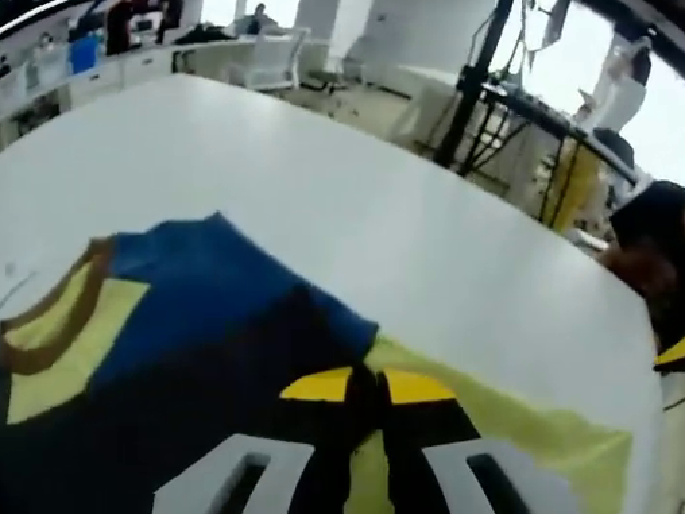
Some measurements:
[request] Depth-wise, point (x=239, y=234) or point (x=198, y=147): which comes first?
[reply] point (x=239, y=234)
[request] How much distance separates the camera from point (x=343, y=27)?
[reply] 299.2 cm
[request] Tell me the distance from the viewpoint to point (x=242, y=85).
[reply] 176.4 cm
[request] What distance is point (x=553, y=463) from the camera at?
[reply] 10.2 cm
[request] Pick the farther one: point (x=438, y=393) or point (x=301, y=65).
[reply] point (x=301, y=65)
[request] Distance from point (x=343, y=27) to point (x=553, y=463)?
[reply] 434.3 cm
